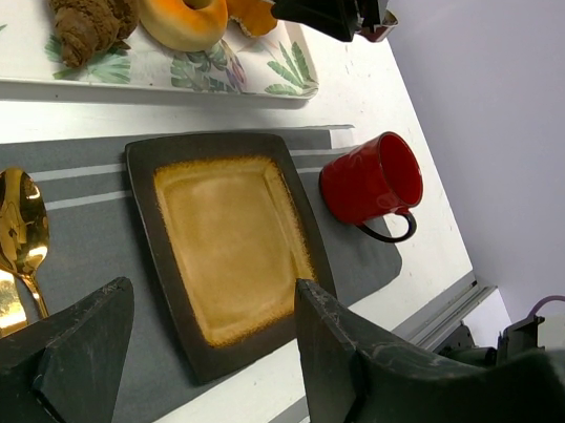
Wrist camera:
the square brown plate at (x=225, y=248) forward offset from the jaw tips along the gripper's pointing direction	148 mm.
